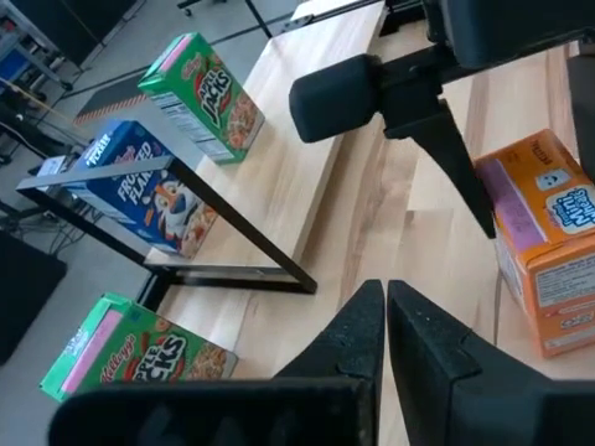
For the green cereal box seen at (x=189, y=82) to reach the blue cereal box seen at (x=144, y=198), which vertical direction in the image does it need to move?
down
Is the gripper opening of 50 millimeters too narrow to fit around the green cereal box seen at (x=189, y=82)? (Y/N)
Y
